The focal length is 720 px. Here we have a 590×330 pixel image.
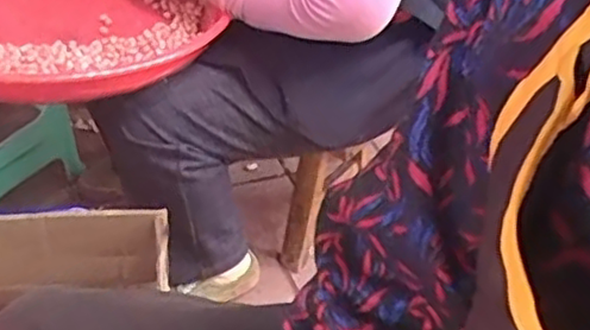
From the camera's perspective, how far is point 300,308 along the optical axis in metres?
0.375

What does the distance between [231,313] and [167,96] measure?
18.07 inches

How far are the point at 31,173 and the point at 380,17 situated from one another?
27.23 inches

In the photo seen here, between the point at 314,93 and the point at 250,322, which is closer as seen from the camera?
the point at 250,322

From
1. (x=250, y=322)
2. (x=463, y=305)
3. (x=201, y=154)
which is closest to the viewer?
(x=463, y=305)

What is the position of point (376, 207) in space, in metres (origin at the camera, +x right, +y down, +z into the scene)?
(0.036, 0.020, 0.344)

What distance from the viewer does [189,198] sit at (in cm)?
95.4

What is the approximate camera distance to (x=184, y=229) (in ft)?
3.246

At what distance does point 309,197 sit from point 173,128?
353 millimetres

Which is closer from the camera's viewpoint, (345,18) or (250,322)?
(250,322)

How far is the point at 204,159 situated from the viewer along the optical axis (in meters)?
0.927

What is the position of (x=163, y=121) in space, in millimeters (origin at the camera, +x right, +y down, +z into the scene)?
(-166, -55, 893)

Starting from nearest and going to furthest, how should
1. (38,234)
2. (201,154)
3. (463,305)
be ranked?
(463,305) → (38,234) → (201,154)

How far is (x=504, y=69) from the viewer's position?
0.822ft

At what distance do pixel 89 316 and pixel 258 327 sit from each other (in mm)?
115

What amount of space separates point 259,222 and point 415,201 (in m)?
1.018

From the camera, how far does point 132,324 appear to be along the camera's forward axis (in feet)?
1.571

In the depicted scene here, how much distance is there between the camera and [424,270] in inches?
12.78

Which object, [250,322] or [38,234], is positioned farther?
[38,234]

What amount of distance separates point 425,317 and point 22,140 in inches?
38.70

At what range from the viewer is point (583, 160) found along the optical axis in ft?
0.702

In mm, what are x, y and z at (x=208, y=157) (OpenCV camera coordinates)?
(-113, -10, 930)

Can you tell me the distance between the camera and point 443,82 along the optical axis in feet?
1.006
